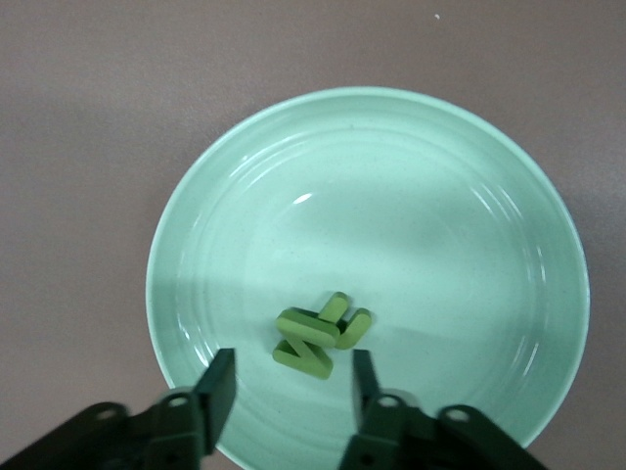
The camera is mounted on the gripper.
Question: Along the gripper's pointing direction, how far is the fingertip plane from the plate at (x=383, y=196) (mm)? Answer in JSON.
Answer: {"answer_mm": 23}

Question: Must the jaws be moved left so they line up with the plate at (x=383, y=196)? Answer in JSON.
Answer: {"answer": false}

